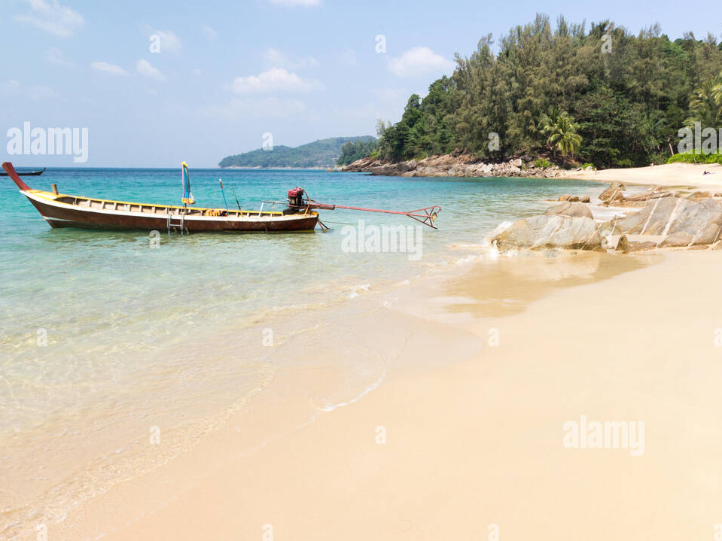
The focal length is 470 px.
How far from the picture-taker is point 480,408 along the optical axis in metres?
5.04

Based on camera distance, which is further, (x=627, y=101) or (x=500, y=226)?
(x=627, y=101)

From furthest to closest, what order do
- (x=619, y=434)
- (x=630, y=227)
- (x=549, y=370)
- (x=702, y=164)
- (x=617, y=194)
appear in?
1. (x=702, y=164)
2. (x=617, y=194)
3. (x=630, y=227)
4. (x=549, y=370)
5. (x=619, y=434)

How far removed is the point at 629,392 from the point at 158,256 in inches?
617

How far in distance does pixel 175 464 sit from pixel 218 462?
0.41 meters

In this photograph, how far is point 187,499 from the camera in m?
3.89

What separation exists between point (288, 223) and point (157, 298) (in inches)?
481

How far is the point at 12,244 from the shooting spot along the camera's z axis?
1923 centimetres

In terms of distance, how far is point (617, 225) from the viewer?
17.6m

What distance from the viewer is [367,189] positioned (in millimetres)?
60917

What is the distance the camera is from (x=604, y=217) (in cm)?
2382

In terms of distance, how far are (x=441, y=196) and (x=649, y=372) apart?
41.2 m

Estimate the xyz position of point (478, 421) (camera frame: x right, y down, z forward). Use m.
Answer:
(1.21, 1.55, 4.77)

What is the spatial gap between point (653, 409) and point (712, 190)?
39.2 m

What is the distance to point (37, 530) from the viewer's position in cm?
373

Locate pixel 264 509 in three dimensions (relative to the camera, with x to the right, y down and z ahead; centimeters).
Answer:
(-74, 184, 364)

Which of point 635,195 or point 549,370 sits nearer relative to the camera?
point 549,370

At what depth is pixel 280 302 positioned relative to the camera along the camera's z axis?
1069 cm

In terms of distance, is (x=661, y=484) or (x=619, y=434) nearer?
(x=661, y=484)

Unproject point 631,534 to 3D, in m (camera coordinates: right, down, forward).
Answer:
(1.83, 1.79, 3.09)

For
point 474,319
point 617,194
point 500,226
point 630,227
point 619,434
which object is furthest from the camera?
point 617,194

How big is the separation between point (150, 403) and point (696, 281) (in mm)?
11357

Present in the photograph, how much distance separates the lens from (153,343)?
8.09 metres
